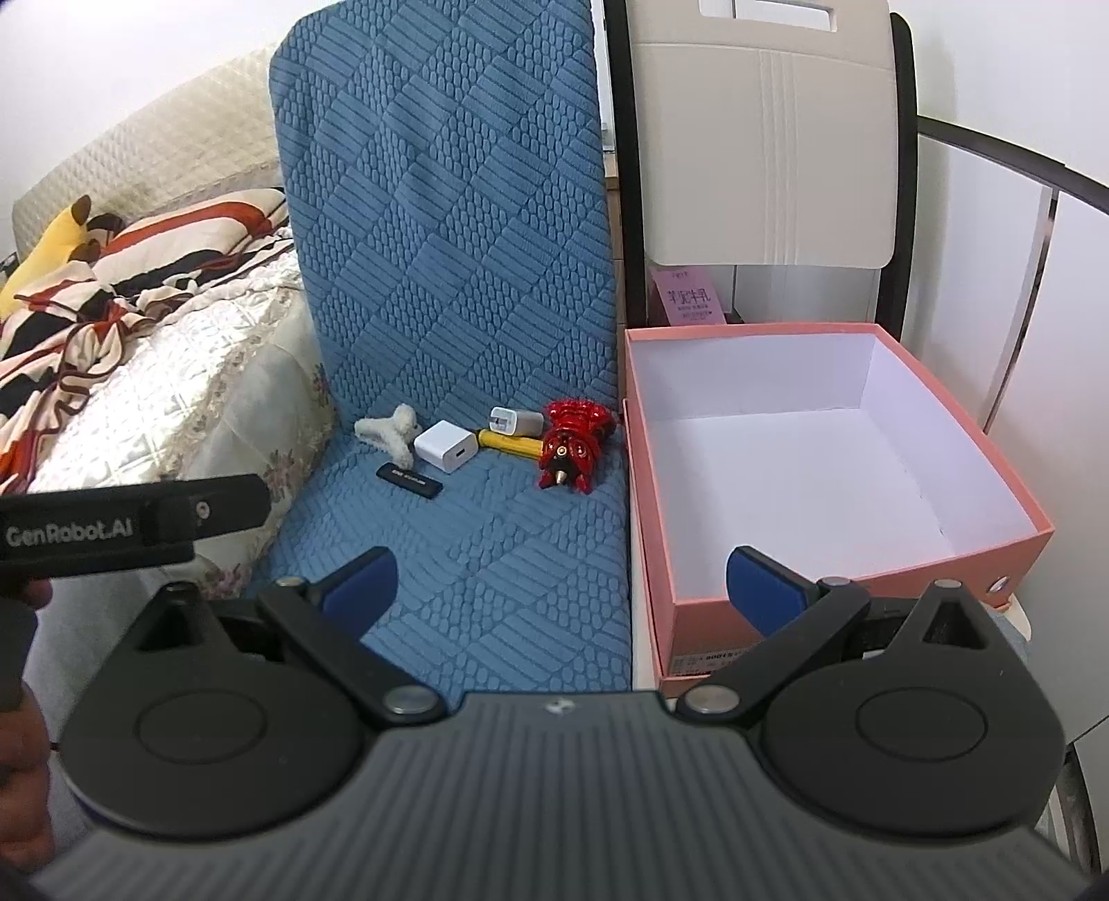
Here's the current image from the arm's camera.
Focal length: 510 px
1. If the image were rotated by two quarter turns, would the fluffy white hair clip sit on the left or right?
right
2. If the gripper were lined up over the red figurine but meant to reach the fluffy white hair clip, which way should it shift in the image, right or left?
left
